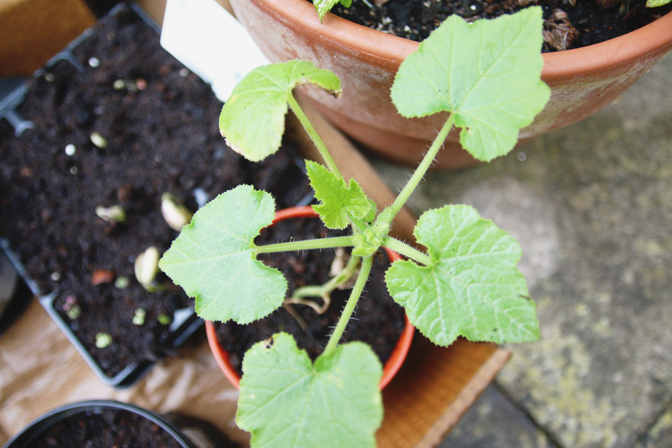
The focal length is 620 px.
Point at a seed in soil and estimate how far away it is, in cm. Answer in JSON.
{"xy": [147, 268], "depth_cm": 34.9}
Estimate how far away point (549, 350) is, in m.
0.42
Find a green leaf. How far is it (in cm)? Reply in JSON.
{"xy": [478, 79], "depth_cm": 25.0}
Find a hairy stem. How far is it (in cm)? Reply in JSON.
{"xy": [418, 171], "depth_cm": 25.5}
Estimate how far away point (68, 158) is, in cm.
39.3
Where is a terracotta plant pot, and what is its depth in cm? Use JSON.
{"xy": [391, 361], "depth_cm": 31.7}
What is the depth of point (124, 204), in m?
0.38
